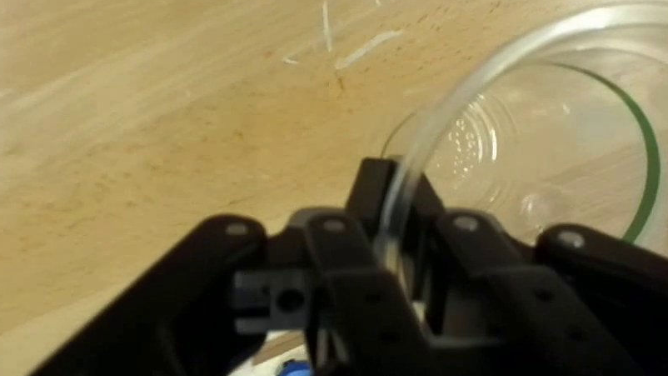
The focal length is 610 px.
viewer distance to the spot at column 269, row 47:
34.2 centimeters
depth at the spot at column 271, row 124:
35.3 centimeters
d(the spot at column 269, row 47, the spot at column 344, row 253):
24.6 centimeters
